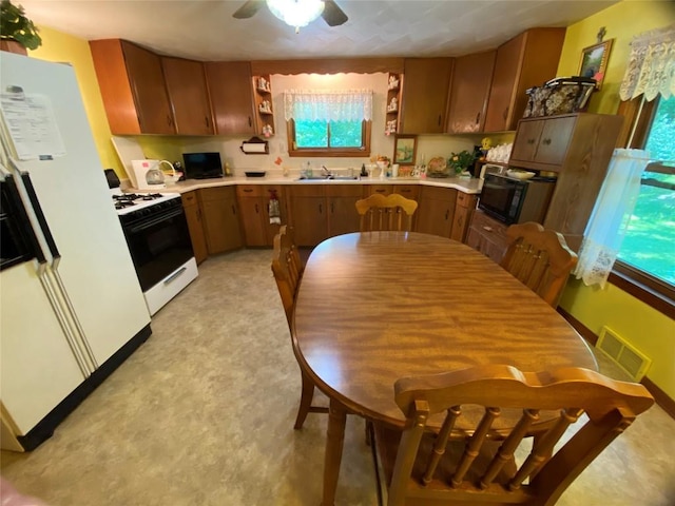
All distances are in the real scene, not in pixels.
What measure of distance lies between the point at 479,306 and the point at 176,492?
4.87 ft

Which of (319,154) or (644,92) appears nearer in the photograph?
(644,92)

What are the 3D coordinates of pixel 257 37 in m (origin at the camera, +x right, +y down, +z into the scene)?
(-0.73, -1.98, 2.55)

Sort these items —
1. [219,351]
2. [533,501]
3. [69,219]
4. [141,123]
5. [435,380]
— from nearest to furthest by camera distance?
[435,380]
[533,501]
[69,219]
[219,351]
[141,123]

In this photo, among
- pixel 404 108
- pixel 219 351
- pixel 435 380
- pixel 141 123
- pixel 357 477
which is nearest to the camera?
pixel 435 380

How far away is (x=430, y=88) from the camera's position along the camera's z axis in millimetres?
3225

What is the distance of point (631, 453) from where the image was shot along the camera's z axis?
51.7 inches

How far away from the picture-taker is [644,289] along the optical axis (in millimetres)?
1634

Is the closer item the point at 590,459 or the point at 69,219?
the point at 590,459

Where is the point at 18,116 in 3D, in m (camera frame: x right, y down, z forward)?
(-1.42, -0.61, 1.24)

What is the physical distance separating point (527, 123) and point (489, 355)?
2182mm

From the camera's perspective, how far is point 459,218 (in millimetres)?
3090

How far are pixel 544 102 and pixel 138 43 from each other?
3.61 meters

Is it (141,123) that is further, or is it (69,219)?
(141,123)

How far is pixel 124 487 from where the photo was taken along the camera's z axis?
120cm

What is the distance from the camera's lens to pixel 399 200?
202cm

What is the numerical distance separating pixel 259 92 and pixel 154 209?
2.08 meters

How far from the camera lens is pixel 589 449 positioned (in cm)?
59

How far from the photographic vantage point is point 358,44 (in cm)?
276

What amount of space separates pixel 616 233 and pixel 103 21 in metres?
3.99

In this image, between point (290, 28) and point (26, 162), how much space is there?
213 centimetres

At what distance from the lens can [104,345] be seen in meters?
1.71

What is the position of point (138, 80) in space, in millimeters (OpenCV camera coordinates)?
(-1966, -1706, 2750)
